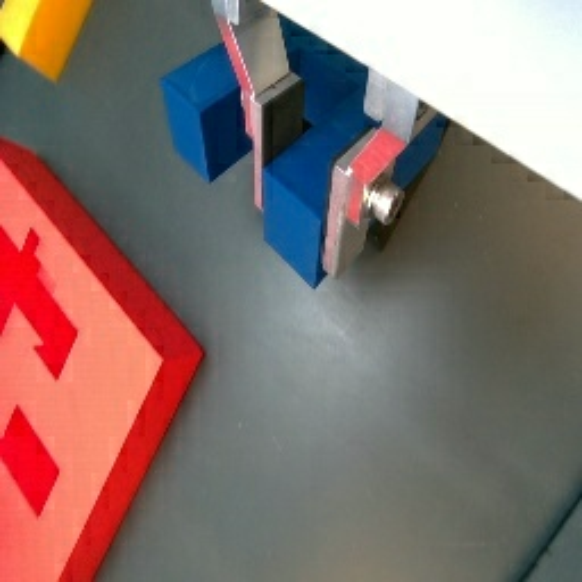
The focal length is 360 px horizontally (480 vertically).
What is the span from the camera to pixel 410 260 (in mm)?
228

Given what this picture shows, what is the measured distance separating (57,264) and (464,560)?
1.002ft

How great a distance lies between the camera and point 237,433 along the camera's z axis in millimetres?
261

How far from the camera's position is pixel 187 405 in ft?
0.903

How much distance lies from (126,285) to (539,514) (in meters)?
0.286

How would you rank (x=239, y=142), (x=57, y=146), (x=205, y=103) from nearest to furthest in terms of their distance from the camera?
(x=205, y=103)
(x=239, y=142)
(x=57, y=146)

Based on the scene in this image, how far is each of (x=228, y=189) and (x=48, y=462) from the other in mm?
218

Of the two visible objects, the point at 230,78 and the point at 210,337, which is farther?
the point at 210,337

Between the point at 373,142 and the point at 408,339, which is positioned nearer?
the point at 373,142

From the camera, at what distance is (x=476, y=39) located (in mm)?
61

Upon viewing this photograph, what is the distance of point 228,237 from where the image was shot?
0.880 ft

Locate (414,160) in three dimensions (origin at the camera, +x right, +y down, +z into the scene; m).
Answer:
(0.065, -0.050, 0.178)

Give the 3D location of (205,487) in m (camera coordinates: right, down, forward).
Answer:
(-0.059, 0.110, 0.268)

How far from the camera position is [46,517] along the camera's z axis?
0.247 m

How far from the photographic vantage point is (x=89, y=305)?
9.44 inches

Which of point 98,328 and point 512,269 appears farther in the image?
point 98,328

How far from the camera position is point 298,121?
152mm

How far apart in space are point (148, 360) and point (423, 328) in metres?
0.174

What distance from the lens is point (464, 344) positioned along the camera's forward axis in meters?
0.216

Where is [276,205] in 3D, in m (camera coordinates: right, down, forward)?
(-0.003, -0.028, 0.150)

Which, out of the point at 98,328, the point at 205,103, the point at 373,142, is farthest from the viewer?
the point at 98,328

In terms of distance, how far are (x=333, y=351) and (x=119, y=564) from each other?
0.735 ft

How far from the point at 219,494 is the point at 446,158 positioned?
0.236 m
